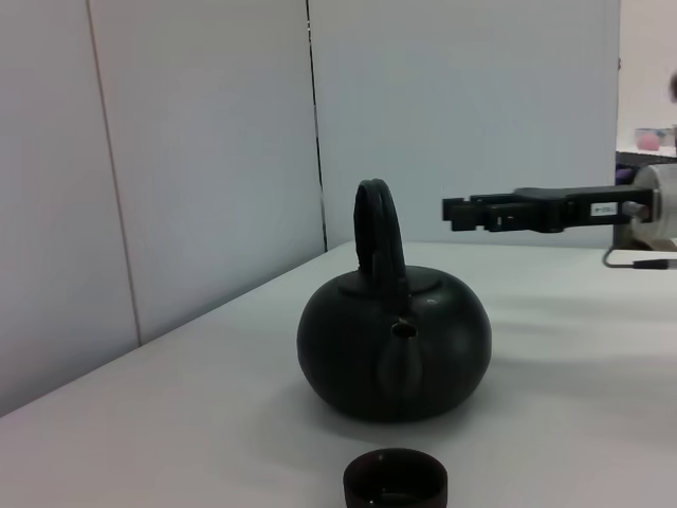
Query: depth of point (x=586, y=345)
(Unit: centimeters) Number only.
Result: 52.6
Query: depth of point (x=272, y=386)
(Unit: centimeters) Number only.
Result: 49.7
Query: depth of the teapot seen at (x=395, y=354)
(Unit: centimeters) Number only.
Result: 37.7
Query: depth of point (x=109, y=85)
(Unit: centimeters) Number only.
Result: 58.7
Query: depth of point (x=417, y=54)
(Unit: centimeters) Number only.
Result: 85.3
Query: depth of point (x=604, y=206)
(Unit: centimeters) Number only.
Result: 44.9
